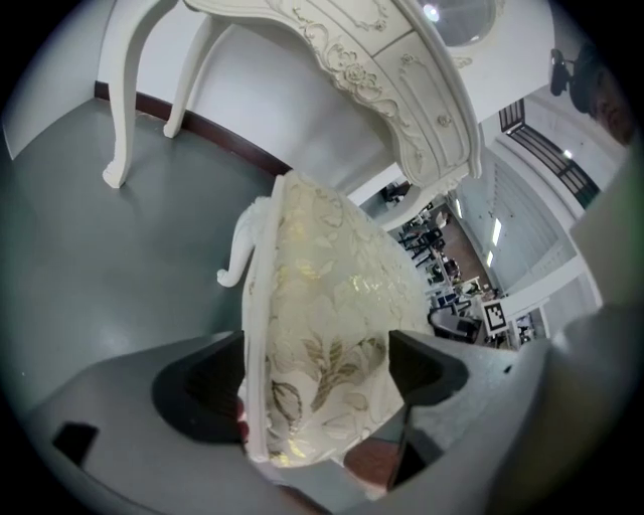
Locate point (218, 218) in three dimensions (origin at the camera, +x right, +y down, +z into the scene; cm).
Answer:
(-36.2, -13.3, 47.3)

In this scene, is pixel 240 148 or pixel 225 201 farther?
pixel 240 148

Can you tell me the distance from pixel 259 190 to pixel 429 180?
0.684 metres

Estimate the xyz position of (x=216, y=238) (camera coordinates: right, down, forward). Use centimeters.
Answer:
(-34.2, -5.7, 44.1)

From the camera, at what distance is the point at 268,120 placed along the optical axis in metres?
0.524

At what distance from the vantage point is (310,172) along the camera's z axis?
78.0 centimetres

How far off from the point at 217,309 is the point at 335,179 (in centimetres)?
83.8

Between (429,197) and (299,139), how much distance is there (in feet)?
2.040

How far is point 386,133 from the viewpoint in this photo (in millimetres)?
500

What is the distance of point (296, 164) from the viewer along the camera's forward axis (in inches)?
28.83

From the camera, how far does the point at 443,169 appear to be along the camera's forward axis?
33.0 centimetres

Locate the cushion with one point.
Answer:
(322,331)

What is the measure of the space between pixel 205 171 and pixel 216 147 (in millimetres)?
202

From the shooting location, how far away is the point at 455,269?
224.0 cm

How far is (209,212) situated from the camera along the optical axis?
1.493 ft

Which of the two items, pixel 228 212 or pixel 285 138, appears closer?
pixel 228 212

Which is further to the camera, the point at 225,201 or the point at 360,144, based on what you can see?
the point at 360,144

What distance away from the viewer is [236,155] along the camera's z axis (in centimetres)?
63.9
